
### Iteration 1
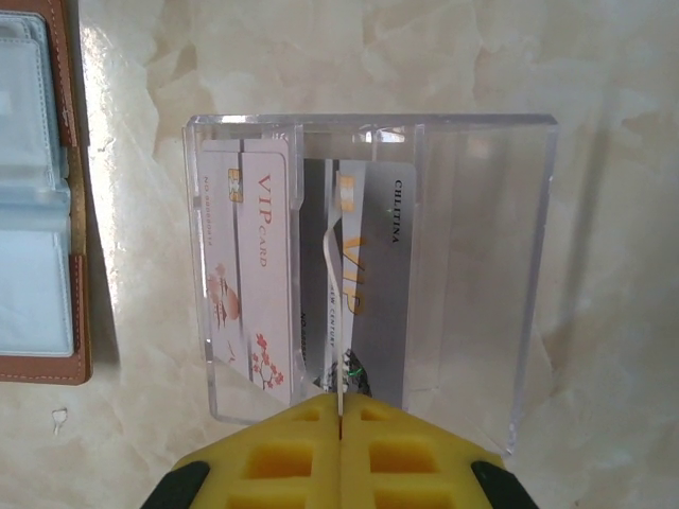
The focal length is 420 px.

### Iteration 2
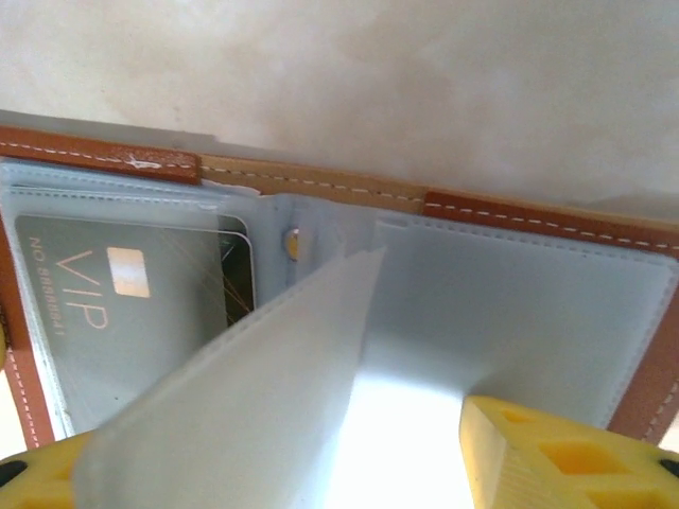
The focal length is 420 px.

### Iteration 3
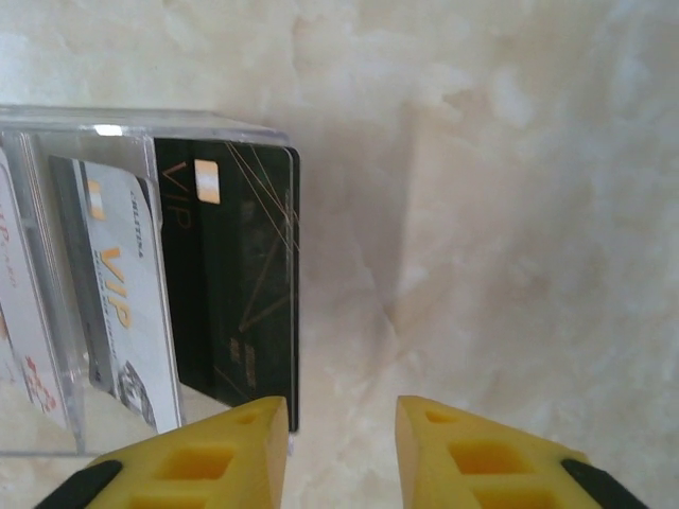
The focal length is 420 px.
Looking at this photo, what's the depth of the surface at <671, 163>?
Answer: 20.1 centimetres.
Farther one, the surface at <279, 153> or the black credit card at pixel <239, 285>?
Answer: The black credit card at pixel <239, 285>.
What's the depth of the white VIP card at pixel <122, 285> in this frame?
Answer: 12.2 centimetres.
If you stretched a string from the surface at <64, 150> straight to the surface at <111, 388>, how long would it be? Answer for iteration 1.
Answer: 10.9 centimetres.
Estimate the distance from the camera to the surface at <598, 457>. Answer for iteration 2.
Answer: 6.8 centimetres.
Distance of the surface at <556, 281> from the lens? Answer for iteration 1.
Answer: 18.0 centimetres.
